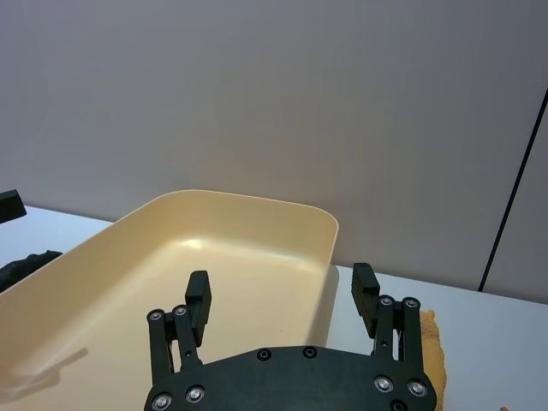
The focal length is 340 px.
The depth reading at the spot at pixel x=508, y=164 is 35.4 centimeters.
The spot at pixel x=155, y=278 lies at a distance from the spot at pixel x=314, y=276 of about 19.9 centimeters.
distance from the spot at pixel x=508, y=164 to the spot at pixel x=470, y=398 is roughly 23.4 centimeters
